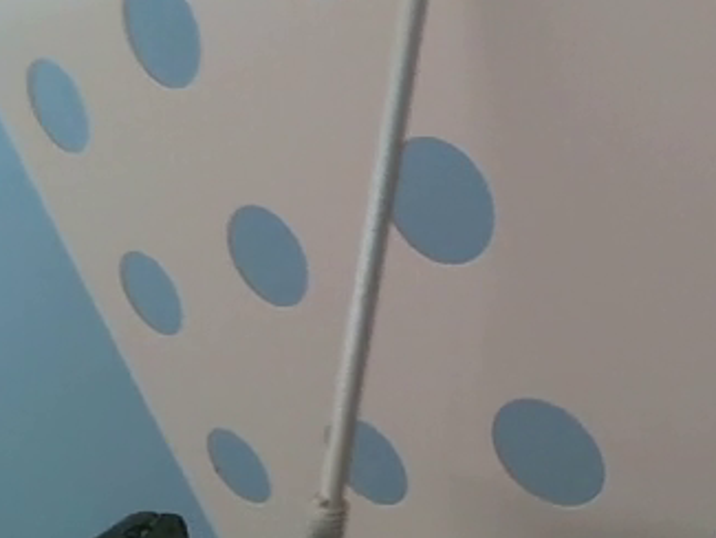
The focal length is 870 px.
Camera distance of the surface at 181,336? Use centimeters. 18.9 cm from the camera.
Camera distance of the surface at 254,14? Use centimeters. 13.5 cm from the camera.
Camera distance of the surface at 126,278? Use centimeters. 19.4 cm from the camera.
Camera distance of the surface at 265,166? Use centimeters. 14.8 cm from the camera.
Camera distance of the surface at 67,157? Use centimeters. 18.9 cm from the camera.
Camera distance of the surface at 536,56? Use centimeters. 10.6 cm from the camera.
